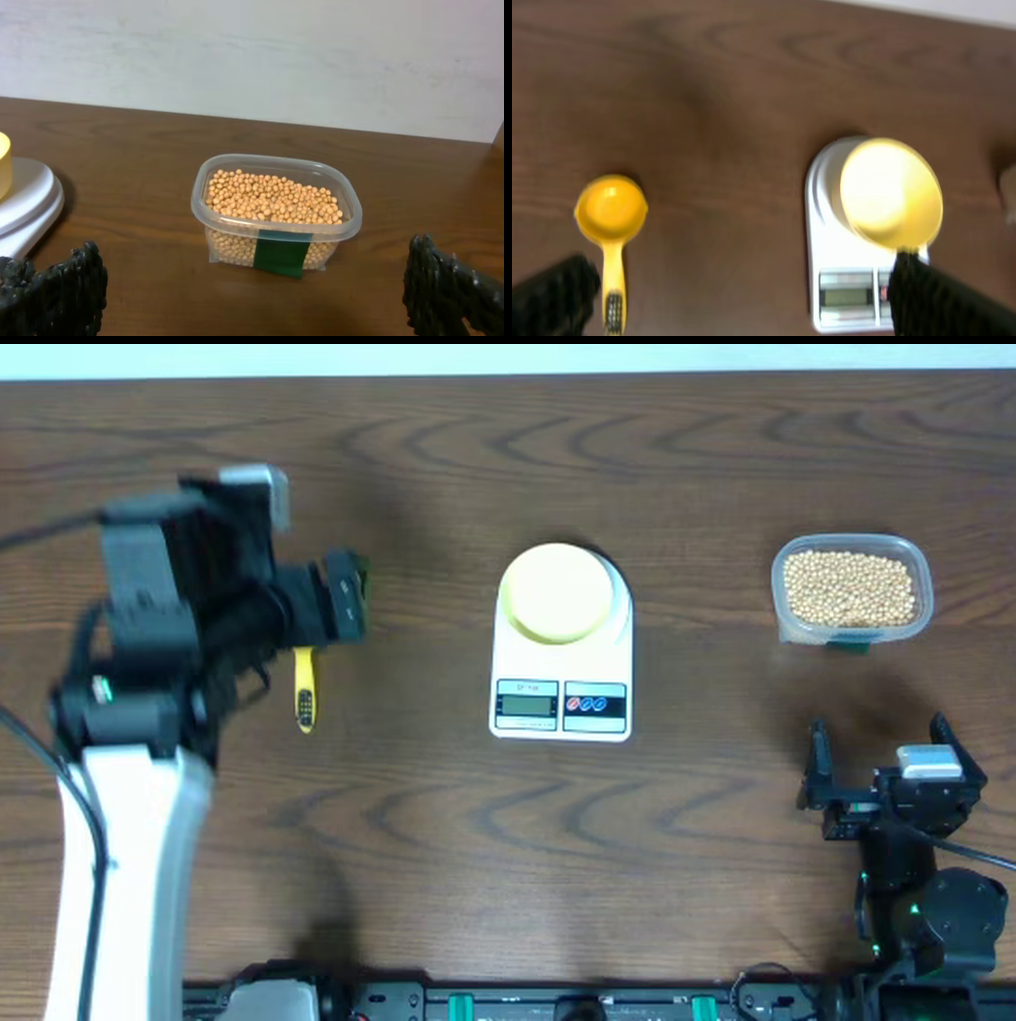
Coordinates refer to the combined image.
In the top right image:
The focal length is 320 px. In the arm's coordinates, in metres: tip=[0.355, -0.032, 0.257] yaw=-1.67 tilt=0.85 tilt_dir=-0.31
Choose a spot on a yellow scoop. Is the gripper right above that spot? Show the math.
Yellow scoop: at (610, 214)
Spot straight below the gripper: (686, 278)
Offset right in the picture ≈ -0.084 m
Offset up in the picture ≈ 0.062 m
Picture right, in the arm's axes = (cos(yaw), sin(yaw)) = (cos(-1.67), sin(-1.67)) = (-0.099, -0.995)
Picture up, in the arm's axes = (-sin(yaw), cos(yaw)) = (0.995, -0.099)
Move = offset right × picture right + offset up × picture up = -0.084 × (-0.099, -0.995) + 0.062 × (0.995, -0.099) = (0.070, 0.077) m
Goal = tip + move = (0.355, -0.032) + (0.070, 0.077) = (0.425, 0.045) m
Length of the move = √(0.070² + 0.077²) = 0.104 m
Lined up (within 0.02 m)? 0.104 ≥ 0.02, so no
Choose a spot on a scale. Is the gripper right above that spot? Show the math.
Scale: at (846, 292)
Spot straight below the gripper: (686, 278)
Offset right in the picture ≈ 0.174 m
Offset up in the picture ≈ -0.012 m
Picture right, in the arm's axes = (cos(yaw), sin(yaw)) = (cos(-1.67), sin(-1.67)) = (-0.099, -0.995)
Picture up, in the arm's axes = (-sin(yaw), cos(yaw)) = (0.995, -0.099)
Move = offset right × picture right + offset up × picture up = 0.174 × (-0.099, -0.995) + (-0.012) × (0.995, -0.099) = (-0.029, -0.172) m
Goal = tip + move = (0.355, -0.032) + (-0.029, -0.172) = (0.326, -0.204) m
Length of the move = √((-0.029)² + (-0.172)²) = 0.174 m
Lined up (within 0.02 m)? 0.174 ≥ 0.02, so no
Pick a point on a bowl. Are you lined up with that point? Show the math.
Bowl: at (890, 191)
Spot straight below the gripper: (686, 278)
Offset right in the picture ≈ 0.229 m
Offset up in the picture ≈ 0.099 m
Picture right, in the arm's axes = (cos(yaw), sin(yaw)) = (cos(-1.67), sin(-1.67)) = (-0.099, -0.995)
Picture up, in the arm's axes = (-sin(yaw), cos(yaw)) = (0.995, -0.099)
Move = offset right × picture right + offset up × picture up = 0.229 × (-0.099, -0.995) + 0.099 × (0.995, -0.099) = (0.076, -0.238) m
Goal = tip + move = (0.355, -0.032) + (0.076, -0.238) = (0.431, -0.270) m
Length of the move = √(0.076² + (-0.238)²) = 0.250 m
Lined up (within 0.02 m)? 0.250 ≥ 0.02, so no
